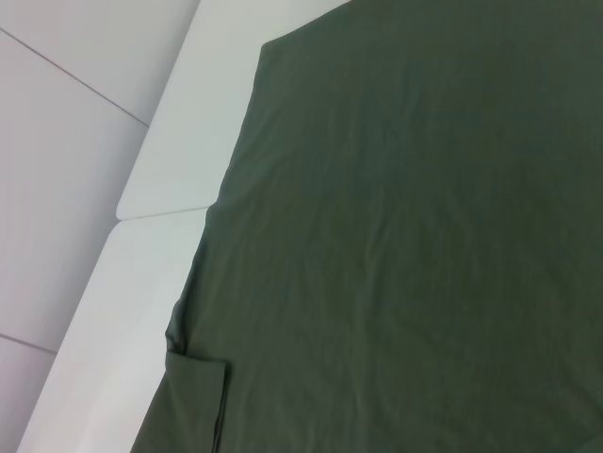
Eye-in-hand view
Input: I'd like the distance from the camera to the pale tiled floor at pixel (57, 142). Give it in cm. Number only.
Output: 86.0
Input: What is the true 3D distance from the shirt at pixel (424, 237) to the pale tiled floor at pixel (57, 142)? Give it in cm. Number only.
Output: 63.8
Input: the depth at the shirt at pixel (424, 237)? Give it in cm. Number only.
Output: 44.4
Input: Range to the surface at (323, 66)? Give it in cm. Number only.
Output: 65.1
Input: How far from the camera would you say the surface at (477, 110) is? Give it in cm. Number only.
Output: 46.5
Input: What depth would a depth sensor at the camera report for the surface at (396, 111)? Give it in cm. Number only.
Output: 53.2
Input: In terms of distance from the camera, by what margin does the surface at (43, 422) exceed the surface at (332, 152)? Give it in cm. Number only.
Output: 16.2
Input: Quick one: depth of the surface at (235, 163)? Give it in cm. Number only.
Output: 69.0
